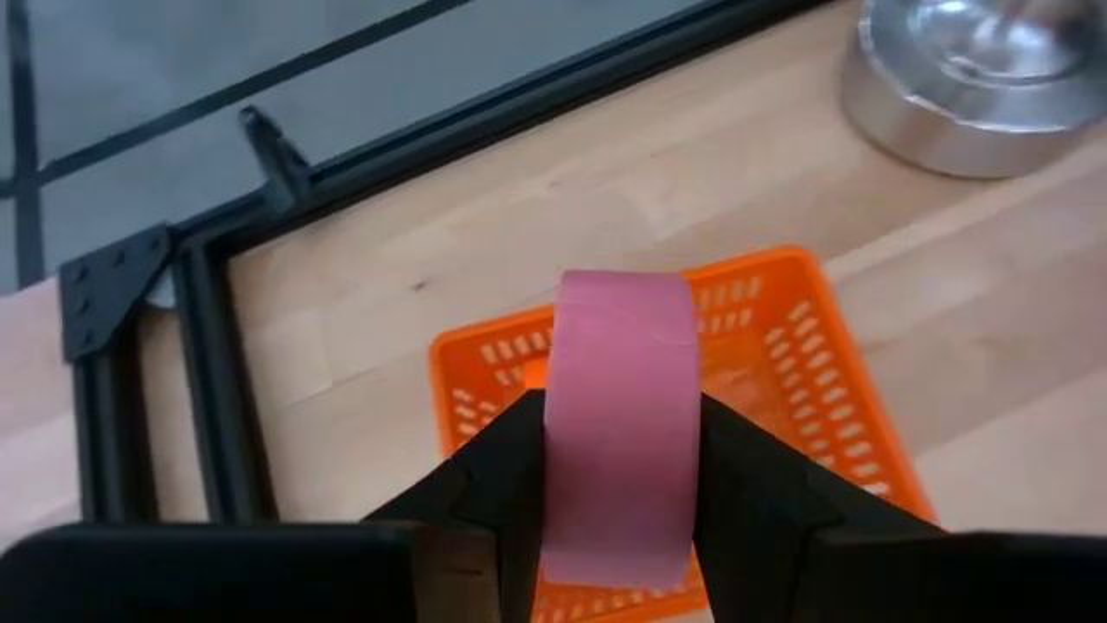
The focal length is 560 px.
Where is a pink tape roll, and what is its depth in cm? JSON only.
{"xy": [625, 353], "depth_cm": 8.6}
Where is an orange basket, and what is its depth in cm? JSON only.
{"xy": [786, 374], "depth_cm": 24.1}
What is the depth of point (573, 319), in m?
0.091
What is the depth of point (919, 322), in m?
0.255
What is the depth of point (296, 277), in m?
0.299
